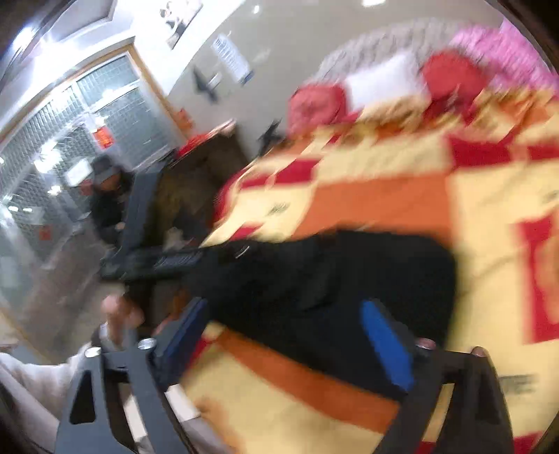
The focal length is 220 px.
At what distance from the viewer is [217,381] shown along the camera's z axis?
19.6cm

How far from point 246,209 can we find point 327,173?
0.220m

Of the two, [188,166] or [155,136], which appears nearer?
[188,166]

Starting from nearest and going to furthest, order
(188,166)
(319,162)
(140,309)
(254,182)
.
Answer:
(140,309) < (319,162) < (254,182) < (188,166)

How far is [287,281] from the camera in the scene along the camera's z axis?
0.227 metres

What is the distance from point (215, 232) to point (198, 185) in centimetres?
222.9

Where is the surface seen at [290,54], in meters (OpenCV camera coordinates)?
(0.049, -1.208, 1.028)

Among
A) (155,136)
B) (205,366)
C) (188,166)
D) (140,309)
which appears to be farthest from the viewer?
(155,136)

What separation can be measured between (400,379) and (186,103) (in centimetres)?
268.8

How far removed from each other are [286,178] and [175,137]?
8.113ft

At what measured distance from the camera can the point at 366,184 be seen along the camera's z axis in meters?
0.313

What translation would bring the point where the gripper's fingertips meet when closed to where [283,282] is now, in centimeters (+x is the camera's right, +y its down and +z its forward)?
(0.0, 1.1, 9.9)

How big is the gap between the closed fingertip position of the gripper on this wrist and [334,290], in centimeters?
8.6

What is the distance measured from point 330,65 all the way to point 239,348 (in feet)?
3.906

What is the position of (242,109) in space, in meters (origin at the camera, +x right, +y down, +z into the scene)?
(-0.357, -1.135, 1.632)

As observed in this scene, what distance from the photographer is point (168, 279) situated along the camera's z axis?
0.586 feet

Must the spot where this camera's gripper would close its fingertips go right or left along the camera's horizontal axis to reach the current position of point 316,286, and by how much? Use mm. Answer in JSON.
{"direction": "right", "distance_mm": 33}

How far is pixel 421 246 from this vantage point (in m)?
0.185

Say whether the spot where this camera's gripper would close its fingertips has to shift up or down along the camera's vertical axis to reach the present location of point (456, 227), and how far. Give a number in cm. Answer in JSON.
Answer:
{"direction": "up", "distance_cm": 4.9}

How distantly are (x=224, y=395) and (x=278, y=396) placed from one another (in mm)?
66

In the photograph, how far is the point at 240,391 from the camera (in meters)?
0.176

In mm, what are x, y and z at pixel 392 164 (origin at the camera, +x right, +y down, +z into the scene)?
(171, -114, 290)

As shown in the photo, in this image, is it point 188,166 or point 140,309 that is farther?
point 188,166

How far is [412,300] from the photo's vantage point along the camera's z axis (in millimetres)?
158

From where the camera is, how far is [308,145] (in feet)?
2.670

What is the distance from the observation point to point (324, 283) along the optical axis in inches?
8.07
